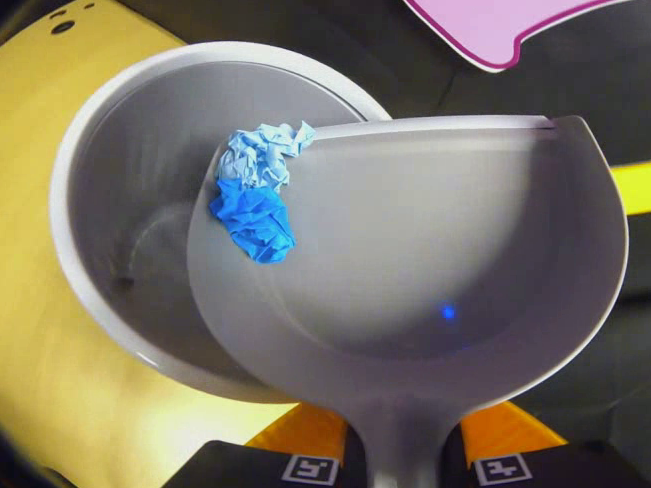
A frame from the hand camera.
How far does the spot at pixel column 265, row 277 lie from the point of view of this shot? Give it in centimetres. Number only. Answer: 16.7
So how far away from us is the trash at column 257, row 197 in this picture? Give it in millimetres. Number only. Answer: 165
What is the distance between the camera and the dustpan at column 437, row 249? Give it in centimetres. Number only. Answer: 14.5
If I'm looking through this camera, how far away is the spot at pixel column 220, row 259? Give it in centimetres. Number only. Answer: 15.5
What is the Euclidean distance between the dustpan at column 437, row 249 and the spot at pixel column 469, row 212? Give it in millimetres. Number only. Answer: 26
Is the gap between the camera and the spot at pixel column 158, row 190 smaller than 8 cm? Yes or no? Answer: no
